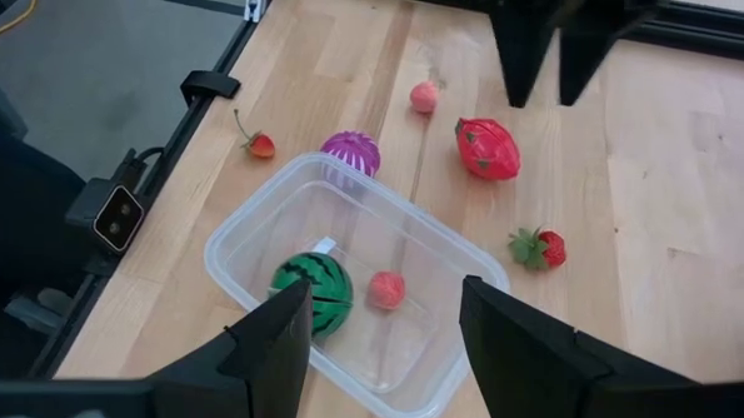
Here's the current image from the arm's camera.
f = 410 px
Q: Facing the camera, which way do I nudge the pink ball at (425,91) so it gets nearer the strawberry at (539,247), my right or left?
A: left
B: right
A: A
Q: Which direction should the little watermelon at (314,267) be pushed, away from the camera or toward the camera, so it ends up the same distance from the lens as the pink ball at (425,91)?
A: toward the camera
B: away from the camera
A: B
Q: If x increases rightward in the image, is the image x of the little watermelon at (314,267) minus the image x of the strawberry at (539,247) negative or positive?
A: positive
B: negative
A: B
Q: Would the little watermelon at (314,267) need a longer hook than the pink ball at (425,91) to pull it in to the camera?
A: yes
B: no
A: B
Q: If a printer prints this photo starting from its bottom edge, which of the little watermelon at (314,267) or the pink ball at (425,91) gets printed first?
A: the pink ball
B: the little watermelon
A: B
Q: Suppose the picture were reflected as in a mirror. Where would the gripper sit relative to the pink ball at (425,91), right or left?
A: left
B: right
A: B
